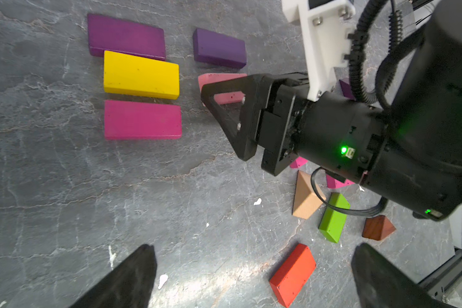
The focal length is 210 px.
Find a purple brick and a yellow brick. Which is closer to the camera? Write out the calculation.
Purple brick: pixel (218, 48), depth ≈ 23.6 cm
Yellow brick: pixel (134, 75), depth ≈ 18.5 cm
Depths: 18.5 < 23.6
Closer: yellow brick
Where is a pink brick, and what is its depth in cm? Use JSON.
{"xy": [132, 119], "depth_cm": 17.9}
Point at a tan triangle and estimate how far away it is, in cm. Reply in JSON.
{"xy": [308, 202], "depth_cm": 27.0}
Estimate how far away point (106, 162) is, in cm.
17.6
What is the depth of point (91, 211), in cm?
16.6
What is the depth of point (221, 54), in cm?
23.7
